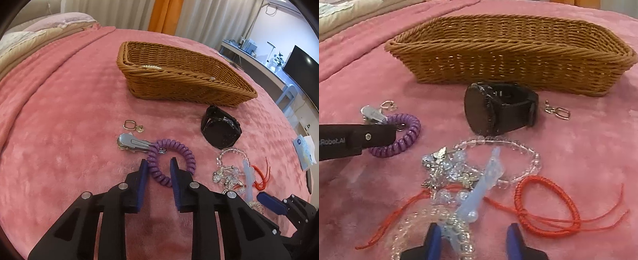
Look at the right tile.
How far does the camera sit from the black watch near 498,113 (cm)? 17.8 cm
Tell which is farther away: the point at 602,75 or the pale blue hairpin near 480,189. the point at 602,75
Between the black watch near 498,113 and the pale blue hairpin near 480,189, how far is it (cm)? 6.6 cm
